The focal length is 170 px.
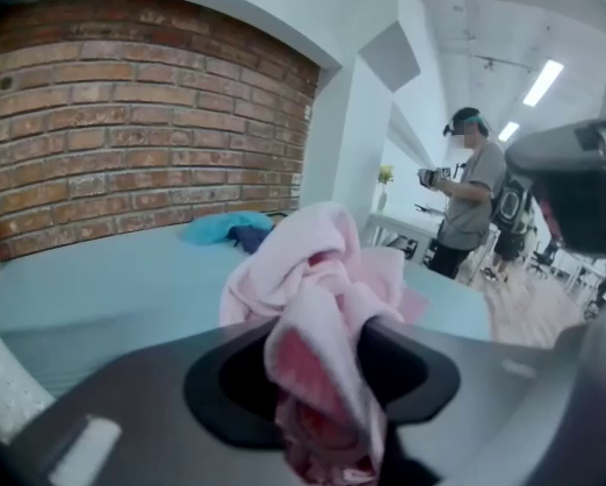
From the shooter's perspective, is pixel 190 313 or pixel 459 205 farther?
pixel 459 205

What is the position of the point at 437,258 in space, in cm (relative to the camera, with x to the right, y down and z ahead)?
(80.1, 10.6, 88.3)

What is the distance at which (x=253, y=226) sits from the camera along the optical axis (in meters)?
0.491

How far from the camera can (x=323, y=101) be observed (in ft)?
2.038

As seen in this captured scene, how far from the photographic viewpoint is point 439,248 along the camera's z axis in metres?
0.861

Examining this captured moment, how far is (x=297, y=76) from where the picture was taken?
0.542 m

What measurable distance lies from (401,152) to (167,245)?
6.747ft

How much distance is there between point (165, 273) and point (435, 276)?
26.42 inches

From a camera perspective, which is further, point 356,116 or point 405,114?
point 405,114

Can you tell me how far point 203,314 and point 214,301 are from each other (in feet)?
0.100

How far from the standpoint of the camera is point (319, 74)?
59.1 centimetres

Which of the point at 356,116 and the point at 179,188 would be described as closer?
the point at 179,188

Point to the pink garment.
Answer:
[322, 290]

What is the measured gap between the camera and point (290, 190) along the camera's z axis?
0.788 metres

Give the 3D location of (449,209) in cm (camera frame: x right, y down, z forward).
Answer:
(81.2, -17.6, 77.1)

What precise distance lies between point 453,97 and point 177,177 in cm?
447.1

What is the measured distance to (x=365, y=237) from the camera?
110.6 cm

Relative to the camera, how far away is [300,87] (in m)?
0.577
